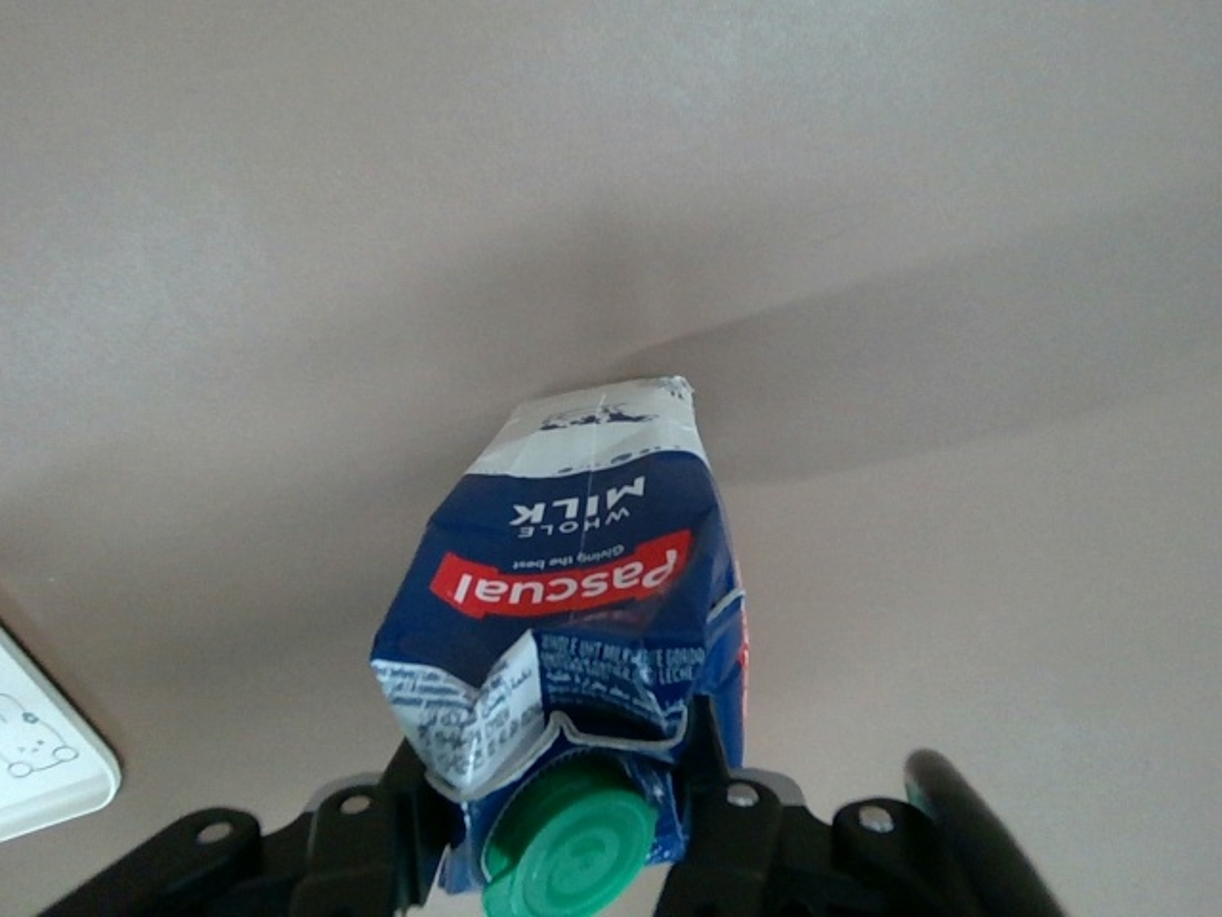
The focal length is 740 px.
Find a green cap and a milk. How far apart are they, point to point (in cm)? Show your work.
Green cap: pixel (568, 862), depth ≈ 12.6 cm
Milk: pixel (564, 593), depth ≈ 13.2 cm
Gap in the image plane ≈ 4.5 cm
Depth gap = 13.2 - 12.6 = 0.6 cm
Distance = √(gap in the image plane² + depth gap²) = √(4.5² + 0.6²) = 4.5 cm
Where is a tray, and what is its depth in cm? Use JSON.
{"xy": [39, 753], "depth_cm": 48.6}
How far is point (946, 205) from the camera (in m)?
0.310
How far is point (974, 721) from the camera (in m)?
0.420
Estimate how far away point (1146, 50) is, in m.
0.282
